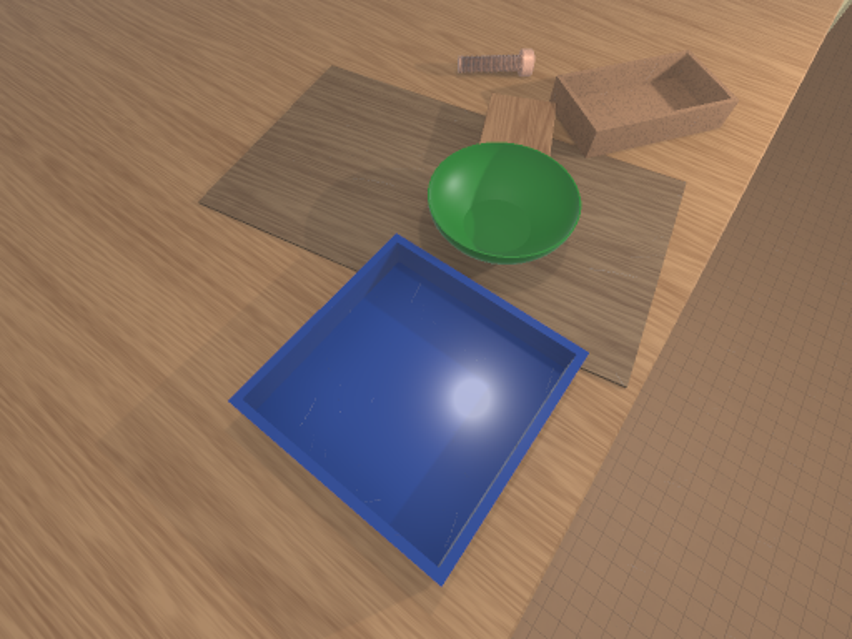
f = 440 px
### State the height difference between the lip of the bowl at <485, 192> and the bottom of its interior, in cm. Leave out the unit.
3.4

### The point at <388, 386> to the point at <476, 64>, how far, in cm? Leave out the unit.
35.2

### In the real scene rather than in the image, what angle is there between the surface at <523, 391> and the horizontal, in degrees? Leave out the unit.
0

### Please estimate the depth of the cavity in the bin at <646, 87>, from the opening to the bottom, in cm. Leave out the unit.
2.5

